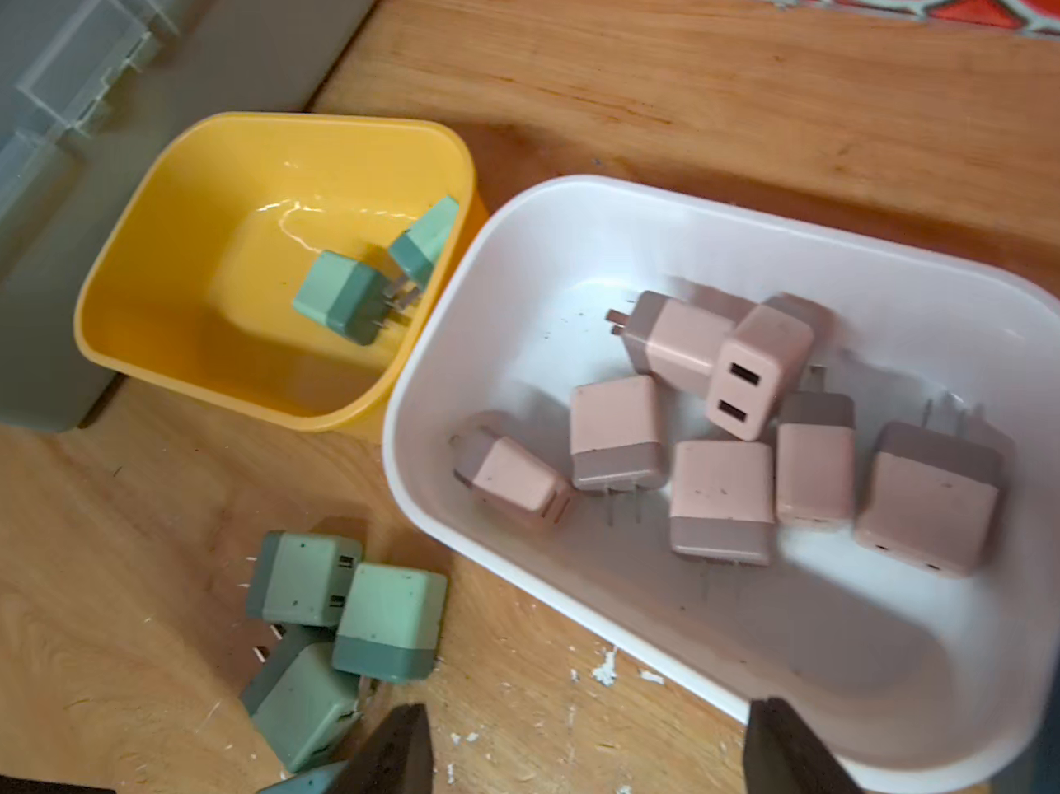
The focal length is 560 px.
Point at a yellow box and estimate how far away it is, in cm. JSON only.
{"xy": [260, 189], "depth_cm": 38.9}
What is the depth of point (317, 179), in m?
0.372
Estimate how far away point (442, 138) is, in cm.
28.7
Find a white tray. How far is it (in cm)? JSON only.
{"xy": [909, 660], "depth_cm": 21.4}
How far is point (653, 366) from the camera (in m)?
0.253
